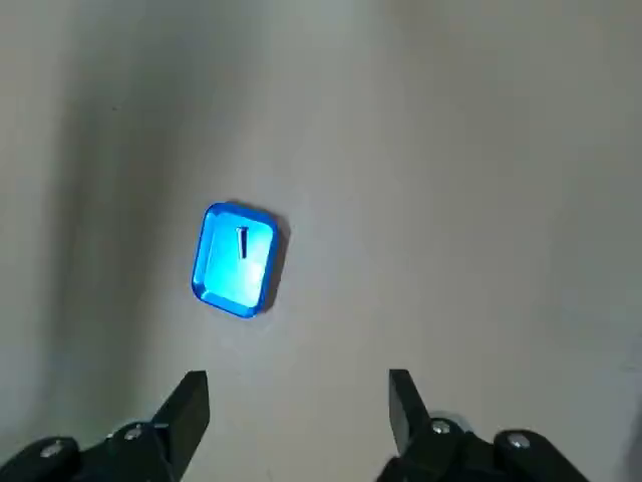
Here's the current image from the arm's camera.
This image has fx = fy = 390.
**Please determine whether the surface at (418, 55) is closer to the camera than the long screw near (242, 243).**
yes

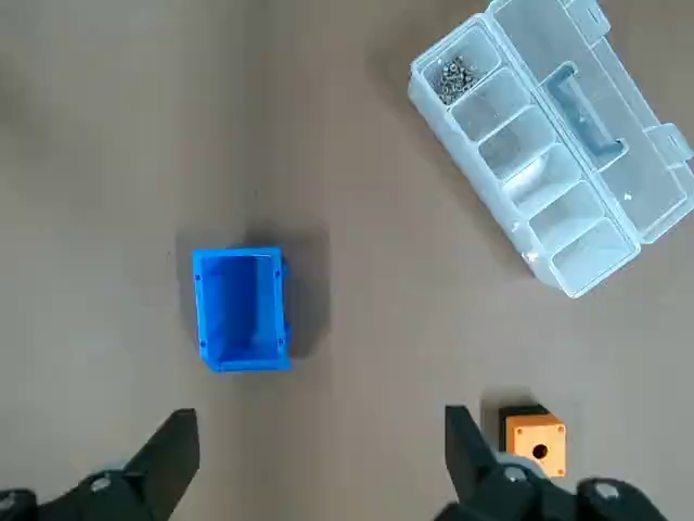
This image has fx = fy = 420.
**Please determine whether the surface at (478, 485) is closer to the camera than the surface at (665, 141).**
yes

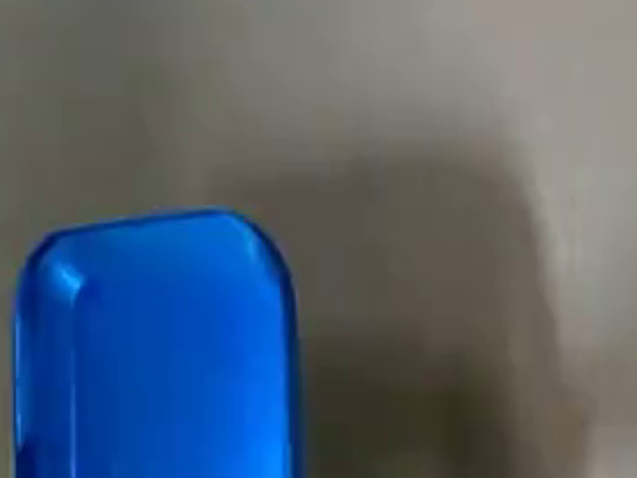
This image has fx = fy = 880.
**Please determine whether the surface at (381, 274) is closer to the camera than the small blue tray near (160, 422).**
no

